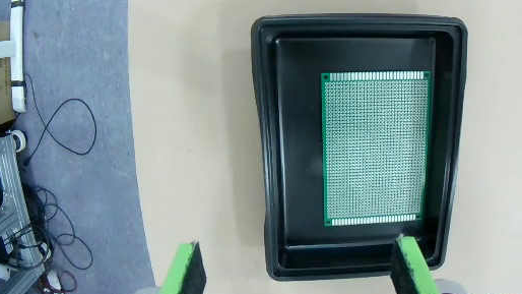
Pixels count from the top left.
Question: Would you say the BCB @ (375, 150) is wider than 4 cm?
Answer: Yes.

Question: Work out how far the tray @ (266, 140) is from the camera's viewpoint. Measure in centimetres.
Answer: 23 cm.

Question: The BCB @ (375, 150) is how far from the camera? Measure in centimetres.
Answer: 26 cm.

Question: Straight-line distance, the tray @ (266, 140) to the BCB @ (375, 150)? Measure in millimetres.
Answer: 84 mm.

